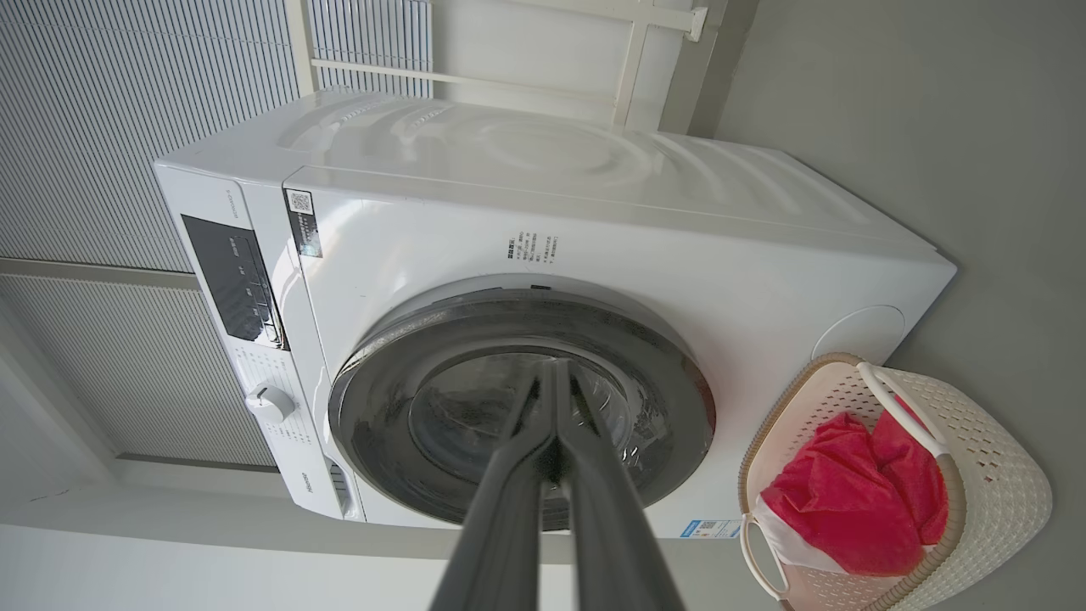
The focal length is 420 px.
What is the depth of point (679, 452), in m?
0.554
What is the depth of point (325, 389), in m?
0.540
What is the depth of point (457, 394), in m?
0.575
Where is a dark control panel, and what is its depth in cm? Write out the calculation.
Pixel: (234, 288)
Edge pixels: (217, 223), (263, 345)
Apparent size = sqrt((263 - 217)**2 + (345 - 223)**2) = 130 px
Real size ~ 14.9 cm
Depth = focal length * real size / apparent size = 420 * 14.9 / 130 = 48.1 cm
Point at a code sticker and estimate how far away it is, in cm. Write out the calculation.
Pixel: (301, 223)
Edge pixels: (297, 190), (309, 257)
Apparent size = sqrt((309 - 297)**2 + (257 - 190)**2) = 68 px
Real size ~ 6.6 cm
Depth = focal length * real size / apparent size = 420 * 6.6 / 68 = 40.8 cm
